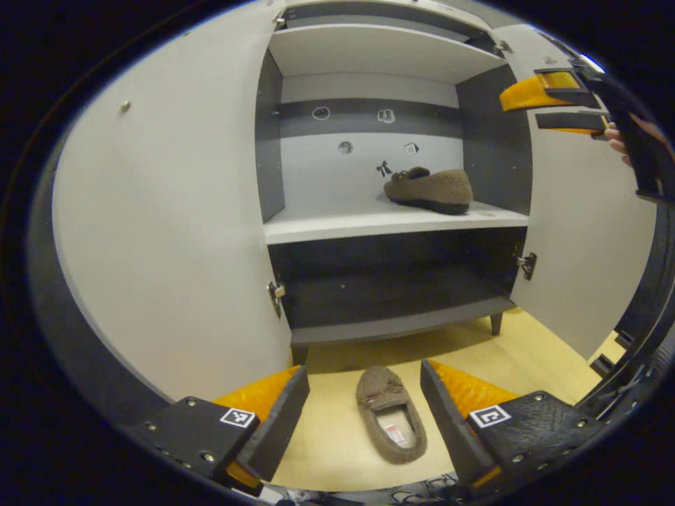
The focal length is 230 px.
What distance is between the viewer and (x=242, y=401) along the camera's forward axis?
0.279 ft

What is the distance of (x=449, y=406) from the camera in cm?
7.5

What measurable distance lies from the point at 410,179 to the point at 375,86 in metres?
0.350

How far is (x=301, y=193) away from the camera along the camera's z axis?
53.5cm

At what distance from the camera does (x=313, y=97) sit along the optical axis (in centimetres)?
44.1

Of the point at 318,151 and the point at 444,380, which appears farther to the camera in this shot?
the point at 318,151

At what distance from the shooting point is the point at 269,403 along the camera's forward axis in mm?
90

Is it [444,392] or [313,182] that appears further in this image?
[313,182]

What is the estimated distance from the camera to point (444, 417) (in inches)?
2.83

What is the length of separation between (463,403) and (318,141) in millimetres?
582

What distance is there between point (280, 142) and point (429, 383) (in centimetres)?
58.6

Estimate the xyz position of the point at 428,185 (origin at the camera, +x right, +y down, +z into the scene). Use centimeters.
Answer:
(14.6, -12.5, 32.9)

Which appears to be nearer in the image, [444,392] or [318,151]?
[444,392]

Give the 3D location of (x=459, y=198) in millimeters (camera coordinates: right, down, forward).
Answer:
(184, -96, 297)

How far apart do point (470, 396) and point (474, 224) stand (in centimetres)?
29.4

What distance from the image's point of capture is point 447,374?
106 millimetres

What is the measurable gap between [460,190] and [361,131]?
32.4cm

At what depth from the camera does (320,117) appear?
46.2 cm

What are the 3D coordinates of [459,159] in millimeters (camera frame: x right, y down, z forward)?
(323, -291, 494)

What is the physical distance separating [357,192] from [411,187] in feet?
0.616

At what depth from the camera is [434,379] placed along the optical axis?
10.5 centimetres
